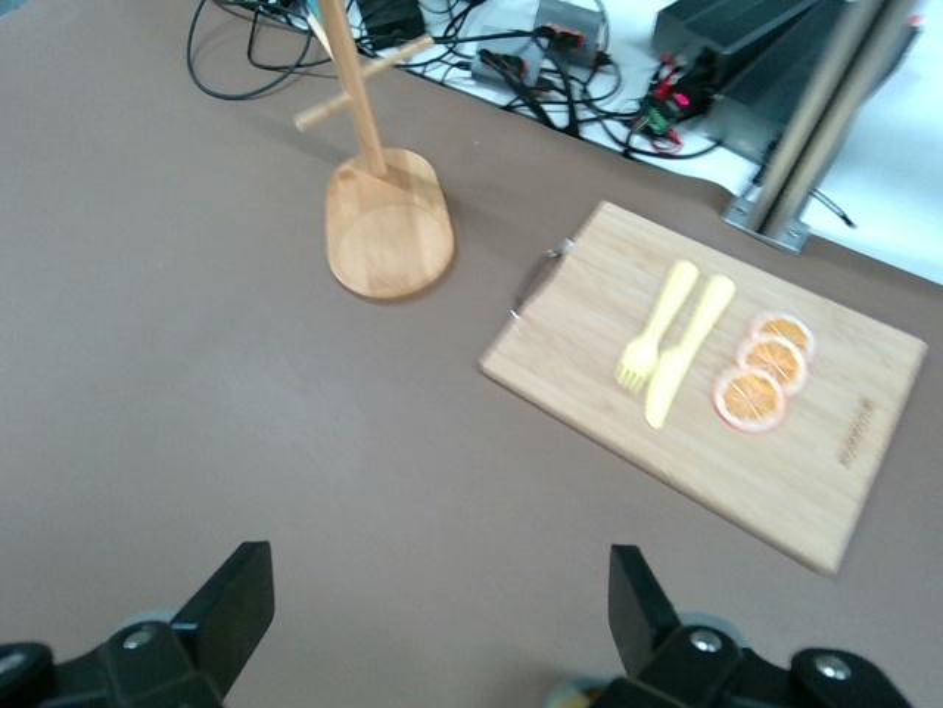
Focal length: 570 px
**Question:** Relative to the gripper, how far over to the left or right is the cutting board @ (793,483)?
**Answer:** right 26.9 cm

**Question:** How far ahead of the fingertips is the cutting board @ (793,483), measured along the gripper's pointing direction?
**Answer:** 29.4 cm

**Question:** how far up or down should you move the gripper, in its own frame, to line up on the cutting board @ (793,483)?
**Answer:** down 6.4 cm

